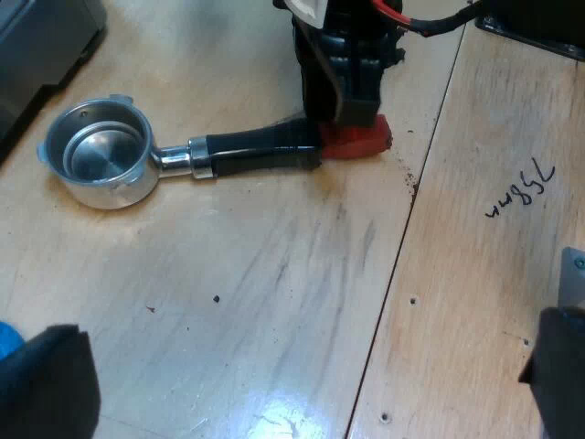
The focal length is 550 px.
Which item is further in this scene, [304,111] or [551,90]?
[551,90]

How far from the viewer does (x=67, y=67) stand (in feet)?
1.229

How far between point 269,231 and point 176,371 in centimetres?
10.0

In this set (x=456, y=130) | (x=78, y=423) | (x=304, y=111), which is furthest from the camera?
(x=456, y=130)

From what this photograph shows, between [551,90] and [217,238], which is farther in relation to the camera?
[551,90]

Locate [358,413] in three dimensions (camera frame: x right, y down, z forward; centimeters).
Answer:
(3.2, 9.7, 30.0)

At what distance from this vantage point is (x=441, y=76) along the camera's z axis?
1.376ft

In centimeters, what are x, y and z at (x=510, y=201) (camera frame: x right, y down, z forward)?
(14.1, -2.2, 37.3)

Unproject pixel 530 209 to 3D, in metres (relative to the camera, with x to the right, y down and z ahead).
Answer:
(0.153, -0.016, 0.371)

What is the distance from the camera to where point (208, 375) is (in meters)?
0.302

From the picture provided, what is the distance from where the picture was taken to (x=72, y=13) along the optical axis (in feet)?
1.190

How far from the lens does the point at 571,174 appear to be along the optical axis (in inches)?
15.27

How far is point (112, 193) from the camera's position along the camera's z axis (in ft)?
1.054

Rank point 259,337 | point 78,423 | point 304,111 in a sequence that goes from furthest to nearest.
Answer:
point 304,111
point 259,337
point 78,423

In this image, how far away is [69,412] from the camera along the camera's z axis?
9.5 cm

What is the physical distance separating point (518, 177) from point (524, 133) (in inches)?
1.54

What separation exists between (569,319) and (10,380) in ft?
0.291

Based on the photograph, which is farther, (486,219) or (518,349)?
(486,219)

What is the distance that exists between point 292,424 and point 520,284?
0.164 metres

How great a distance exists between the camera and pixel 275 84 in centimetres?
40.2

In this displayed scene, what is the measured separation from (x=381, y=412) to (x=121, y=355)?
0.145 metres

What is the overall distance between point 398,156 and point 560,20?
0.577 feet

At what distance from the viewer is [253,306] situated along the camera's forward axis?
323 mm
